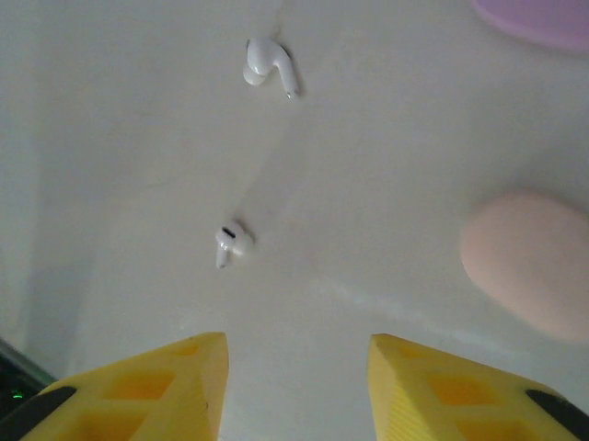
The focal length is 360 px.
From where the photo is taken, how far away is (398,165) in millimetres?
160

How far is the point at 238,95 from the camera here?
19.0 centimetres

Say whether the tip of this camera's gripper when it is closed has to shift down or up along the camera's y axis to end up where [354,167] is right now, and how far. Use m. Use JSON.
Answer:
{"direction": "up", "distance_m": 0.058}

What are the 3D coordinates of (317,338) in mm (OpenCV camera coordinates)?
(14, 67, 206)

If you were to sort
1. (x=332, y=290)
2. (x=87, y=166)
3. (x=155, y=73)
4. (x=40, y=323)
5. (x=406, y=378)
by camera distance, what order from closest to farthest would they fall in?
(x=406, y=378)
(x=332, y=290)
(x=155, y=73)
(x=87, y=166)
(x=40, y=323)

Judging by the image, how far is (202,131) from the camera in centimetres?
20.8

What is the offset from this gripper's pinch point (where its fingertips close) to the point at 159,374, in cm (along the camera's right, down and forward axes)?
(-2.7, -0.3, -2.4)

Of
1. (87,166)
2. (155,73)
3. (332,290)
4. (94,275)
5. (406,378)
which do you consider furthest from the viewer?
(94,275)

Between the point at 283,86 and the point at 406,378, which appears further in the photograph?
the point at 283,86

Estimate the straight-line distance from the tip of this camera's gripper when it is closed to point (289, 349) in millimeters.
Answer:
132

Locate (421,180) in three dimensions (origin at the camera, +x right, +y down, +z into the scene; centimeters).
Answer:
(5.6, -1.7, 15.7)

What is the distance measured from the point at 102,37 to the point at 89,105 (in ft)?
0.155

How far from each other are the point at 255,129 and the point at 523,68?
120 millimetres

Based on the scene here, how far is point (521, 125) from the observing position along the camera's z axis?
13.5 centimetres

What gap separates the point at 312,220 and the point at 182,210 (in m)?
0.092

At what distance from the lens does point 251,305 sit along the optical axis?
224 mm

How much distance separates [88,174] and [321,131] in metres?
0.193

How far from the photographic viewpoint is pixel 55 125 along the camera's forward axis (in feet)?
0.902

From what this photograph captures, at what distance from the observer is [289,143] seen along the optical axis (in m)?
0.183

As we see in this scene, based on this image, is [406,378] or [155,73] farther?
[155,73]

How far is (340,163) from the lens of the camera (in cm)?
17.3

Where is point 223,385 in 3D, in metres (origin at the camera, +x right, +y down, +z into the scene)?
(-0.017, 0.041, 0.090)

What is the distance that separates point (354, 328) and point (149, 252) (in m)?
0.155

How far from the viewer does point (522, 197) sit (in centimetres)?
12.3

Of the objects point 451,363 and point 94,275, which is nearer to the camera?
point 451,363

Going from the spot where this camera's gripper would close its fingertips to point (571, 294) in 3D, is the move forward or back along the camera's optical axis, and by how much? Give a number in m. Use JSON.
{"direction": "forward", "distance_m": 0.025}

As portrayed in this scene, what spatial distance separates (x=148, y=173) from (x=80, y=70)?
0.288 feet
